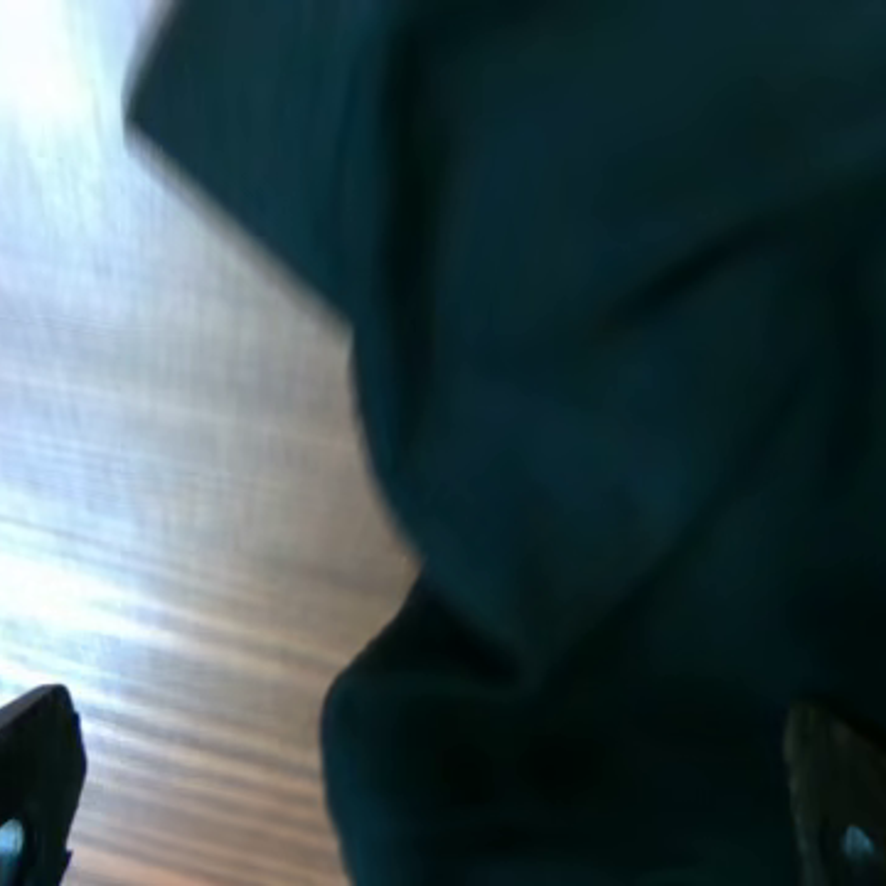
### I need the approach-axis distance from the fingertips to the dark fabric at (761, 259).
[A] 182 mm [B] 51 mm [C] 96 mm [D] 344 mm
[C]

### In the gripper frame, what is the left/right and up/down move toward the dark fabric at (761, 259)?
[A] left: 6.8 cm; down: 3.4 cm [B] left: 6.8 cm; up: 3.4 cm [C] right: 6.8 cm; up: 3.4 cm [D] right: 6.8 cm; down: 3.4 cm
[C]

